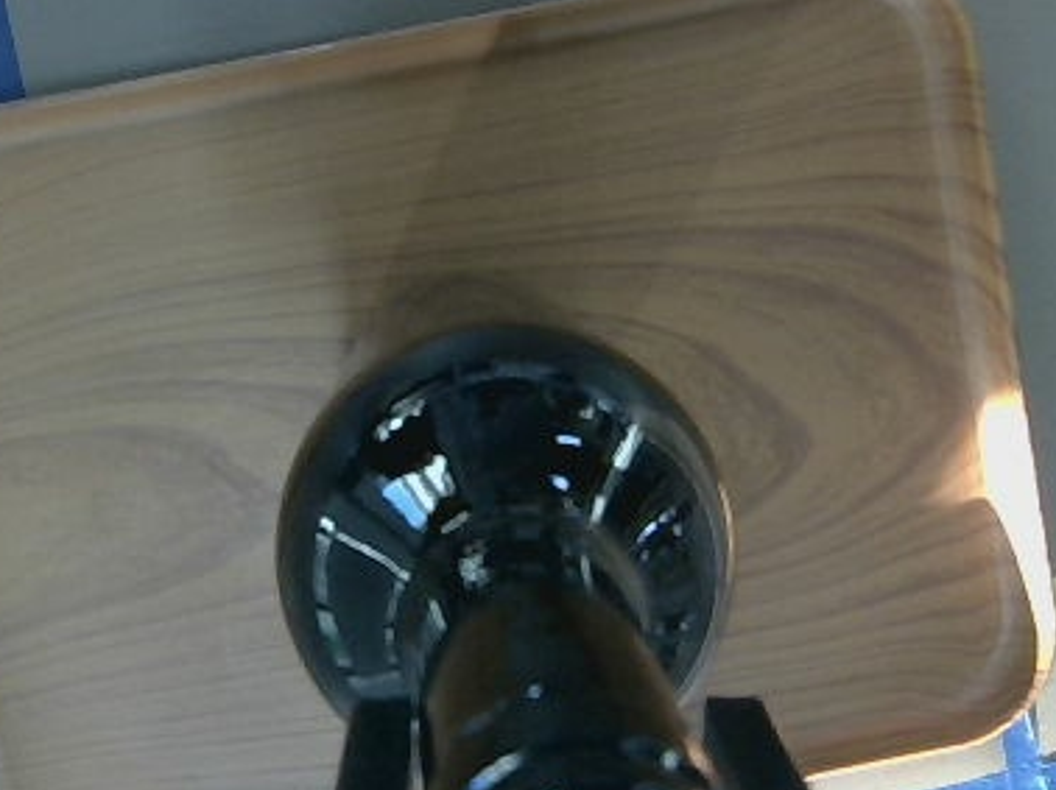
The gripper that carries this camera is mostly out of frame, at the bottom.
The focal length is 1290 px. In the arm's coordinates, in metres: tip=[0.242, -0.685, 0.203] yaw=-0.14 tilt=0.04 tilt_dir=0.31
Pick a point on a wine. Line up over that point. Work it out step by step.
Wine: at (507, 478)
Going straight down, the gripper lands at: (480, 455)
Offset right in the picture: about -0.003 m
Offset up in the picture: about 0.029 m
Picture right, in the arm's axes = (cos(yaw), sin(yaw)) = (cos(-0.14), sin(-0.14)) = (0.990, -0.140)
Picture up, in the arm's axes = (-sin(yaw), cos(yaw)) = (0.140, 0.990)
Move = offset right * picture right + offset up * picture up = -0.003 * (0.990, -0.140) + 0.029 * (0.140, 0.990) = (0.001, 0.029) m
Goal = tip + move = (0.242, -0.685) + (0.001, 0.029) = (0.243, -0.656) m
Distance to move = sqrt(0.001^2 + 0.029^2) = 0.029 m
Lined up before the move (within 0.02 m)? 0.029 >= 0.02, so no
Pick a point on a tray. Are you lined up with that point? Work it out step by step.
Tray: at (118, 339)
Going straight down, the gripper lands at: (480, 455)
Offset right in the picture: about -0.098 m
Offset up in the picture: about 0.035 m
Picture right, in the arm's axes = (cos(yaw), sin(yaw)) = (cos(-0.14), sin(-0.14)) = (0.990, -0.140)
Picture up, in the arm's axes = (-sin(yaw), cos(yaw)) = (0.140, 0.990)
Move = offset right * picture right + offset up * picture up = -0.098 * (0.990, -0.140) + 0.035 * (0.140, 0.990) = (-0.092, 0.048) m
Goal = tip + move = (0.242, -0.685) + (-0.092, 0.048) = (0.150, -0.637) m
Distance to move = sqrt((-0.092)^2 + 0.048^2) = 0.104 m
Lined up (within 0.02 m)? 0.104 >= 0.02, so no
